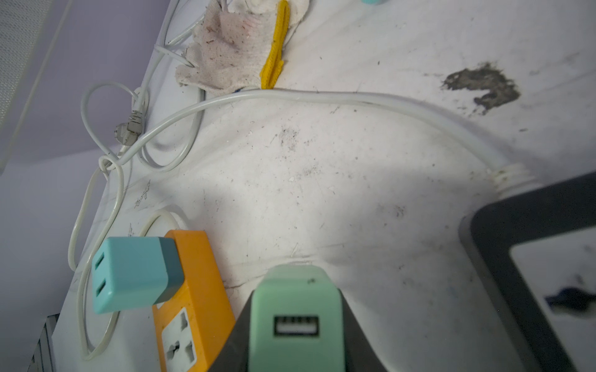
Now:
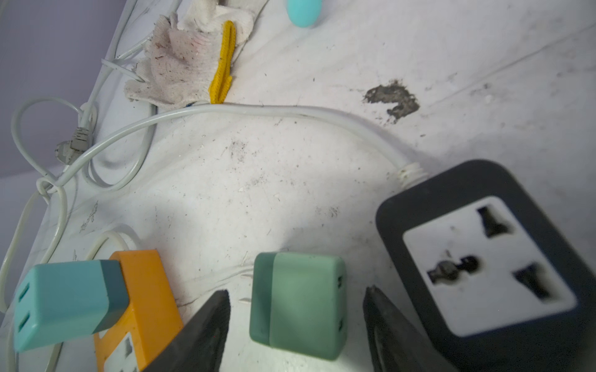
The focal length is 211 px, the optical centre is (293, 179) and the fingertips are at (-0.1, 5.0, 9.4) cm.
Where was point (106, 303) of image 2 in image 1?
[166, 278]
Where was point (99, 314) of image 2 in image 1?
[160, 288]
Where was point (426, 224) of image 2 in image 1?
[545, 240]
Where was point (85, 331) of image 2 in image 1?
[148, 302]
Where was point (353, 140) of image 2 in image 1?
[426, 132]
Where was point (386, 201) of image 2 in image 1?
[485, 206]
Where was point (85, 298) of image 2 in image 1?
[148, 273]
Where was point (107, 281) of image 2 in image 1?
[166, 258]
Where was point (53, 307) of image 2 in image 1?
[124, 278]
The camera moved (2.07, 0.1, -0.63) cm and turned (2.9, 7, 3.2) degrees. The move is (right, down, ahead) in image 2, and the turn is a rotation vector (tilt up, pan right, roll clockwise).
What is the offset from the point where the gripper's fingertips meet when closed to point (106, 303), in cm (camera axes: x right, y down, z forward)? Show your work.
Match in image 1: (166, 278)
Lens distortion: small
With the camera's turn undone = (166, 278) rotated by (-2.9, -7, -3.2) degrees = (131, 309)
Parallax in x = 131 - 106 = 25 px
Pixels from centre = 131 - 293 = -162 px
Depth = (focal length * move right - pixels from centre * move ahead) / parallax = (211 * 2.07 - (-162) * (-0.63)) / 25 = (436.77 - 102.06) / 25 = 334.71 / 25 = 13.4 cm
Right of the camera ~ -11.9 cm
Down from the camera ~ 7.4 cm
From the fingertips = (right, down, depth) - fingertips = (-11.9, 7.4, 13.4) - (-0.1, 5.0, 9.4) = (-11.8, 2.4, 4.0) cm
If I closed now, would that point be between the fingertips? no
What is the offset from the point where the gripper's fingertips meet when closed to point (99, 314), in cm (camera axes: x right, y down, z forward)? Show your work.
Match in image 1: (160, 288)
Lens distortion: small
With the camera's turn undone = (160, 288) rotated by (-2.9, -7, -3.2) degrees = (123, 322)
Parallax in x = 123 - 99 = 24 px
Pixels from centre = 123 - 293 = -170 px
Depth = (focal length * move right - pixels from centre * move ahead) / parallax = (211 * 2.07 - (-170) * (-0.63)) / 24 = (436.77 - 107.1) / 24 = 329.67 / 24 = 13.7 cm
Right of the camera ~ -12.6 cm
Down from the camera ~ 8.2 cm
From the fingertips = (right, down, depth) - fingertips = (-12.6, 8.2, 13.7) - (-0.1, 5.0, 9.4) = (-12.5, 3.2, 4.3) cm
If I closed now, would that point be between the fingertips? no
